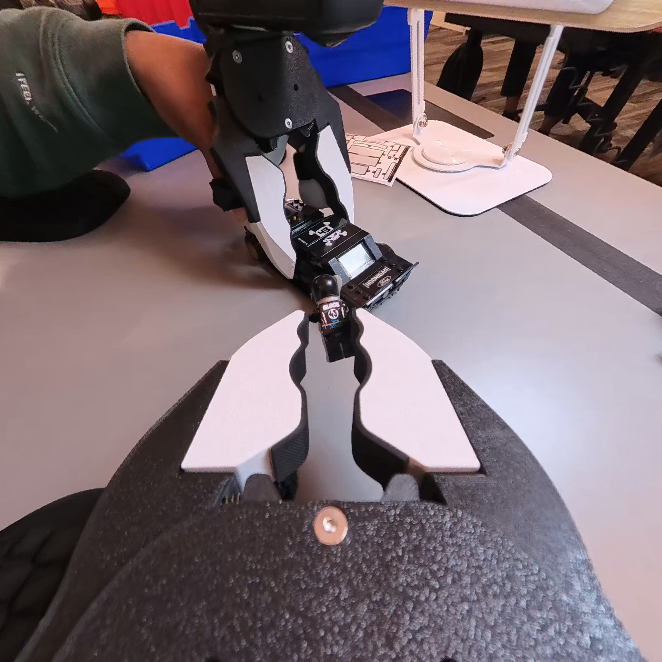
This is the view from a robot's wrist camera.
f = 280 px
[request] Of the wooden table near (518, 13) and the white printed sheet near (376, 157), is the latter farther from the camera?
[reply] yes
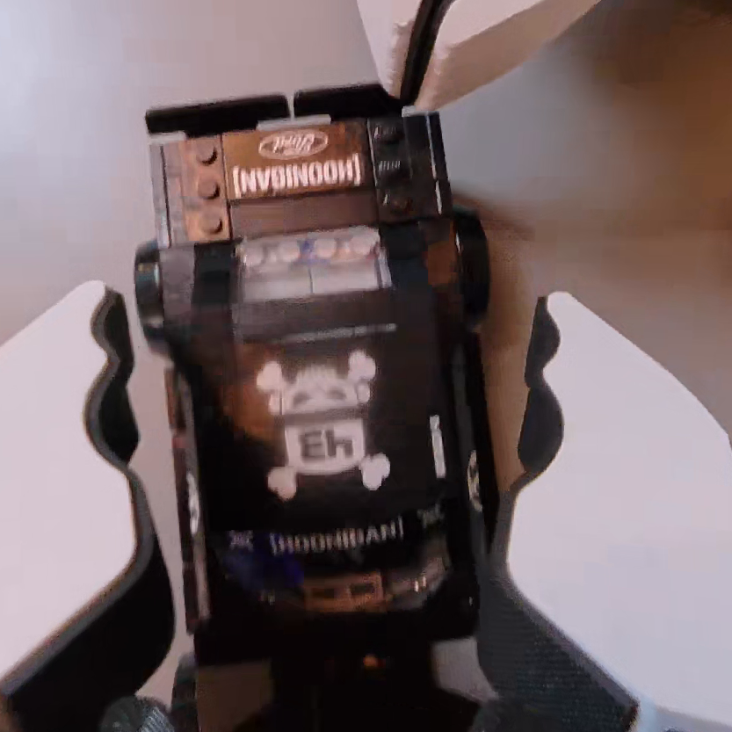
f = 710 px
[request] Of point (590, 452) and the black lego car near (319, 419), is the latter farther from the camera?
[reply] yes
